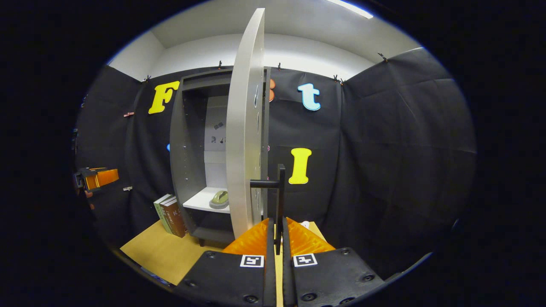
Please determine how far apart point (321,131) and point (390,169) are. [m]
Around 0.396 m.
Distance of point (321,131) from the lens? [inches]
Its depth is about 25.5 in.
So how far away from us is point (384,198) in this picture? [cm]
The camera is 35.6 cm from point (384,198).
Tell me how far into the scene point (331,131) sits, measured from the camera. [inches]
Point (331,131) sits about 25.7 in away.
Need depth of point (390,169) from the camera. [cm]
Close to 35.1 cm.
